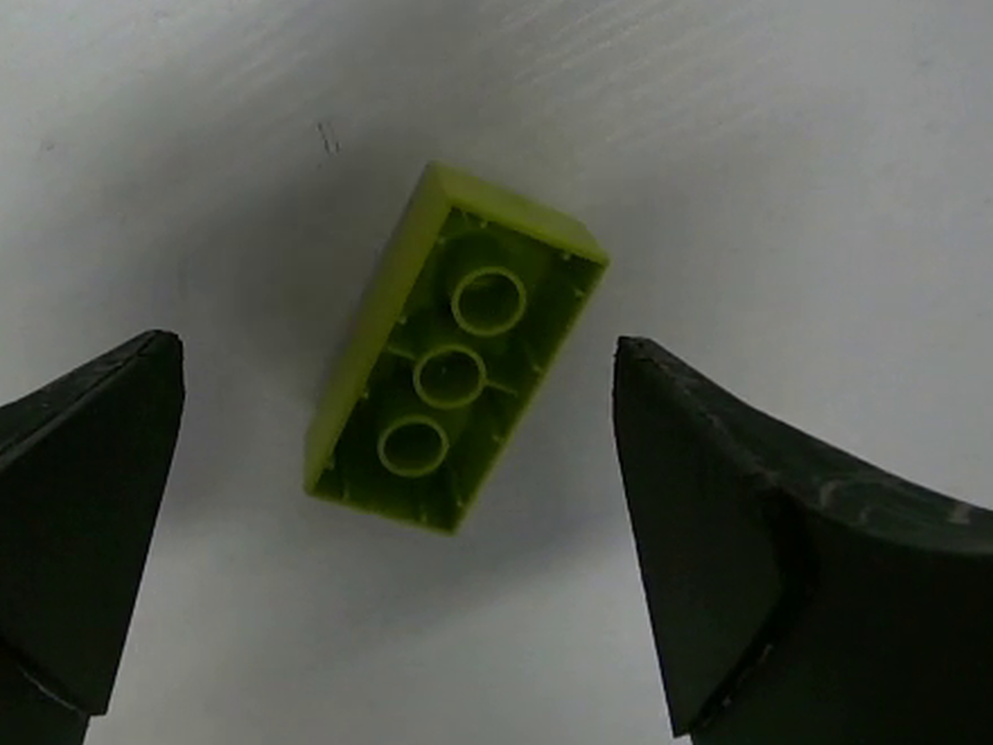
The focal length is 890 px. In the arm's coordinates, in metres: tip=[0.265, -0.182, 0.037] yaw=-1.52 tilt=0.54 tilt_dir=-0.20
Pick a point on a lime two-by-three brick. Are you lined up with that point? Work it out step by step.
Lime two-by-three brick: at (484, 281)
Spot straight below the gripper: (389, 336)
Error right in the picture ~ 0.017 m
Error up in the picture ~ 0.008 m
Picture right, in the arm's axes = (cos(yaw), sin(yaw)) = (cos(-1.52), sin(-1.52)) = (0.051, -0.999)
Picture up, in the arm's axes = (-sin(yaw), cos(yaw)) = (0.999, 0.051)
Move = error right * picture right + error up * picture up = 0.017 * (0.051, -0.999) + 0.008 * (0.999, 0.051) = (0.009, -0.017) m
Goal = tip + move = (0.265, -0.182) + (0.009, -0.017) = (0.274, -0.199) m
Distance to move = sqrt(0.009**2 + (-0.017)**2) = 0.019 m
Lined up (within 0.02 m)? 0.019 < 0.02, so yes
